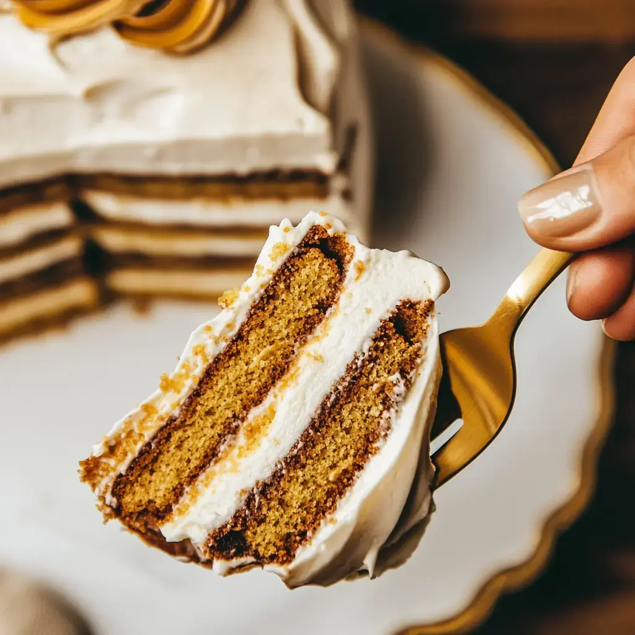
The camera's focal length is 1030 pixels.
Question: need width of the slice of cake near [289, 415]
Answer: 0.051 m

Question: Report the depth value at the slice of cake near [289, 415].
Answer: Close to 0.180 m.

